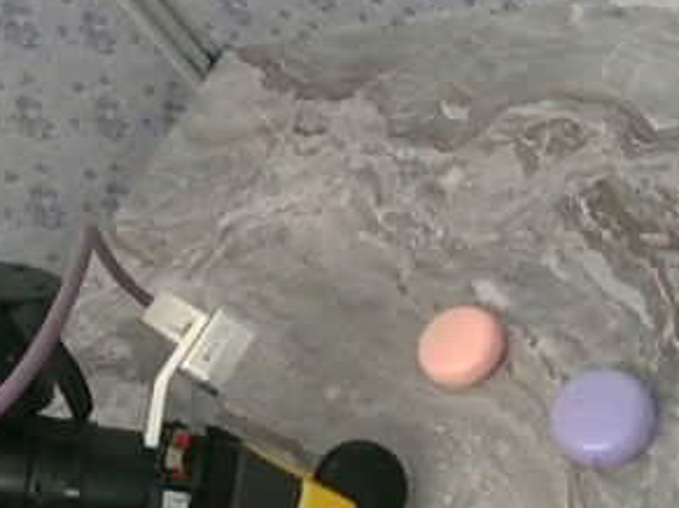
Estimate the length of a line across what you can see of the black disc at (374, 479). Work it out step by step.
Real size ≈ 3.3 cm
Edges: (347, 497), (400, 463)
Size in pixels = √((400 − 347)² + (497 − 463)²) = 63 px
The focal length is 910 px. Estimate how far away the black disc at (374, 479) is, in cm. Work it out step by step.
Depth = focal length × real size / size in pixels = 910 × 3.3 / 63 = 47.7 cm
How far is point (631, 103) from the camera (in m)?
0.569
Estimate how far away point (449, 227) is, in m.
0.596
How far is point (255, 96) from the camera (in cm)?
84.9
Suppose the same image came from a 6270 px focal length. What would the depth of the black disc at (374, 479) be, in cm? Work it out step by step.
Depth = focal length × real size / size in pixels = 6270 × 3.3 / 63 = 328.4 cm
